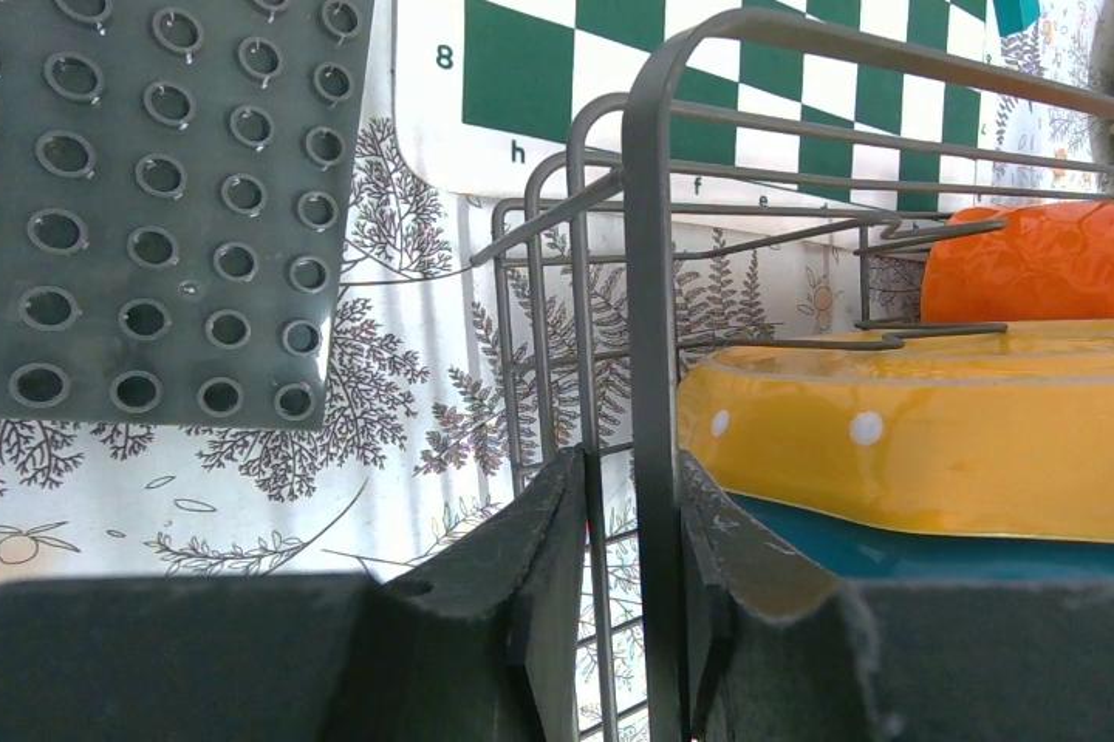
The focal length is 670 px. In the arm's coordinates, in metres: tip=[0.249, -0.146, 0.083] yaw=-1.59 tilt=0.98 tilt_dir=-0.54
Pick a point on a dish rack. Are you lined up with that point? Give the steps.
Dish rack: pixel (641, 169)
Where the gripper would land if lowered vertically: (487, 423)
Gap right in the image ≈ -0.026 m (as if seen from straight overhead; perspective puts the point's pixel right of the landing spot)
Gap up in the image ≈ 0.053 m
Image right, in the arm's axes = (cos(yaw), sin(yaw)) = (cos(-1.59), sin(-1.59)) = (-0.019, -1.000)
Image up, in the arm's axes = (-sin(yaw), cos(yaw)) = (1.000, -0.019)
Move = gap right × image right + gap up × image up = -0.026 × (-0.019, -1.000) + 0.053 × (1.000, -0.019) = (0.053, 0.025) m
Target = tip + move = (0.249, -0.146) + (0.053, 0.025) = (0.302, -0.121) m
Distance to move = √(0.053² + 0.025²) = 0.059 m
Lined up (within 0.02 m)? 0.059 ≥ 0.02, so no
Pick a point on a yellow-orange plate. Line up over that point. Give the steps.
Yellow-orange plate: pixel (1096, 428)
Where the gripper would land if lowered vertically: (487, 423)
Gap right in the image ≈ 0.043 m
Gap up in the image ≈ 0.013 m
Image right, in the arm's axes = (cos(yaw), sin(yaw)) = (cos(-1.59), sin(-1.59)) = (-0.019, -1.000)
Image up, in the arm's axes = (-sin(yaw), cos(yaw)) = (1.000, -0.019)
Move = gap right × image right + gap up × image up = 0.043 × (-0.019, -1.000) + 0.013 × (1.000, -0.019) = (0.012, -0.043) m
Target = tip + move = (0.249, -0.146) + (0.012, -0.043) = (0.261, -0.189) m
Distance to move = √(0.012² + (-0.043)²) = 0.045 m
Lined up to begin with (within 0.02 m)? 0.045 ≥ 0.02, so no
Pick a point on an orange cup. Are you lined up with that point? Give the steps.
Orange cup: pixel (1086, 258)
Where the gripper would land if lowered vertically: (487, 423)
Gap right in the image ≈ 0.213 m
Gap up in the image ≈ 0.058 m
Image right, in the arm's axes = (cos(yaw), sin(yaw)) = (cos(-1.59), sin(-1.59)) = (-0.019, -1.000)
Image up, in the arm's axes = (-sin(yaw), cos(yaw)) = (1.000, -0.019)
Move = gap right × image right + gap up × image up = 0.213 × (-0.019, -1.000) + 0.058 × (1.000, -0.019) = (0.054, -0.214) m
Target = tip + move = (0.249, -0.146) + (0.054, -0.214) = (0.303, -0.360) m
Distance to move = √(0.054² + (-0.214)²) = 0.221 m
Lined up (within 0.02 m)? 0.221 ≥ 0.02, so no
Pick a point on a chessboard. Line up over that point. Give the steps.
Chessboard: pixel (505, 62)
Where the gripper would land if lowered vertically: (487, 423)
Gap right in the image ≈ 0.004 m
Gap up in the image ≈ 0.110 m
Image right, in the arm's axes = (cos(yaw), sin(yaw)) = (cos(-1.59), sin(-1.59)) = (-0.019, -1.000)
Image up, in the arm's axes = (-sin(yaw), cos(yaw)) = (1.000, -0.019)
Move = gap right × image right + gap up × image up = 0.004 × (-0.019, -1.000) + 0.110 × (1.000, -0.019) = (0.110, -0.006) m
Target = tip + move = (0.249, -0.146) + (0.110, -0.006) = (0.359, -0.152) m
Distance to move = √(0.110² + (-0.006)²) = 0.110 m
Lined up to begin with (within 0.02 m)? 0.110 ≥ 0.02, so no
